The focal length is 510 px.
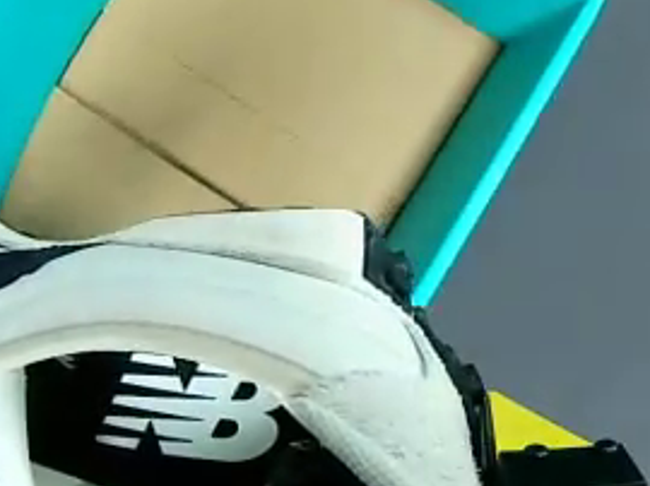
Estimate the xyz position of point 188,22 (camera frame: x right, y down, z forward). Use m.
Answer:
(-0.108, -0.156, 0.344)

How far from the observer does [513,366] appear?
15.67 inches

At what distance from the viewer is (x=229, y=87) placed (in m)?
0.352

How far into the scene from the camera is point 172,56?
0.347 meters

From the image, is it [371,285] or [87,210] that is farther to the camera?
[87,210]

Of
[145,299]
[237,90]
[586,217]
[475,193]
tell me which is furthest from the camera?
[586,217]

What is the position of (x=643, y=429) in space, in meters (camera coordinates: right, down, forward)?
(0.308, 0.200, 0.417)

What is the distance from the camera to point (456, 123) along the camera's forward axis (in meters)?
0.362

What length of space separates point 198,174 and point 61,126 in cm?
12.2

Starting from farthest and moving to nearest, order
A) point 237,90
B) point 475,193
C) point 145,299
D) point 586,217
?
point 586,217 > point 237,90 > point 475,193 > point 145,299

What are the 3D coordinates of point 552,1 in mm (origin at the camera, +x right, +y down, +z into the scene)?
(127, -142, 251)

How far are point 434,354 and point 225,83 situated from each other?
0.306 m

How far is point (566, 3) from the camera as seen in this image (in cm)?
24.3

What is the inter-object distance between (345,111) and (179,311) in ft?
0.968

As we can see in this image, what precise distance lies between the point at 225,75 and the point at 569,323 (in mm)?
342

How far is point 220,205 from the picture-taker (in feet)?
1.191

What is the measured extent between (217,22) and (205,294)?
0.312 meters

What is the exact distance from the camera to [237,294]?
3.49 inches

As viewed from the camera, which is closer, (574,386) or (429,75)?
(429,75)

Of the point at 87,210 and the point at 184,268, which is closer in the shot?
the point at 184,268

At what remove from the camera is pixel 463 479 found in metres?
0.073

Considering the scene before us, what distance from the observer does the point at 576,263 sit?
1.270 feet

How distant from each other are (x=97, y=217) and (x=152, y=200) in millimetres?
49
